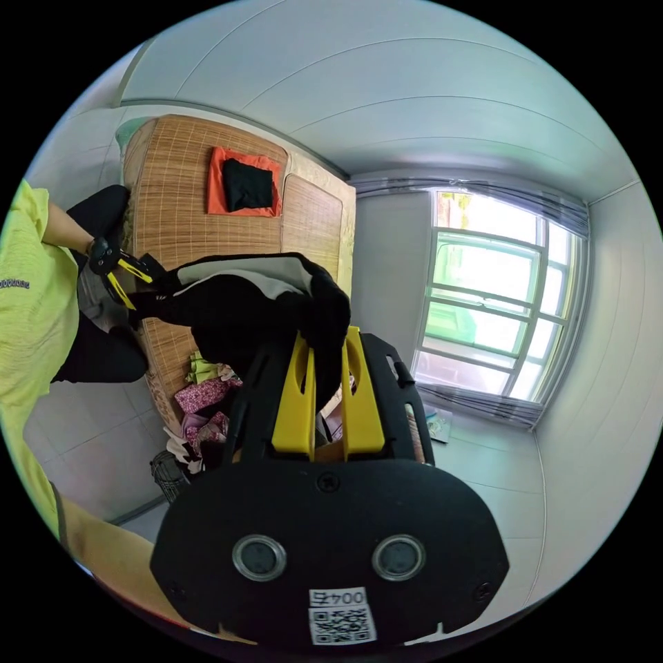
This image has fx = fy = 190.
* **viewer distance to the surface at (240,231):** 0.8 m
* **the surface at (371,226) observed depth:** 2.3 m
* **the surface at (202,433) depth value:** 0.8 m
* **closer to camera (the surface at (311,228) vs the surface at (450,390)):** The surface at (311,228)
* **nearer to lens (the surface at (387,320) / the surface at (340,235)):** The surface at (340,235)
